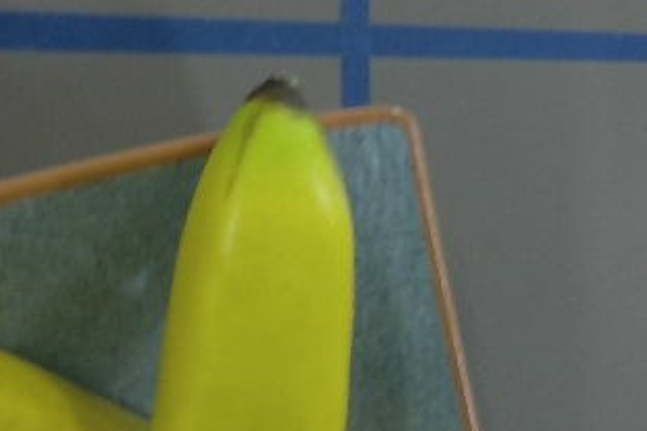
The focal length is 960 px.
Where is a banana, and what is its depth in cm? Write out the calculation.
Pixel: (248, 429)
Opposite edges: (163, 347), (347, 385)
Size in the image = sqrt((347 - 163)^2 + (385 - 347)^2) = 188 px
Real size ≈ 3.2 cm
Distance = focal length * real size / size in the image = 960 * 3.2 / 188 = 16.3 cm
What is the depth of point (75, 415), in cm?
17.0
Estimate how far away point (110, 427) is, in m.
0.173
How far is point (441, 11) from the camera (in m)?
0.306
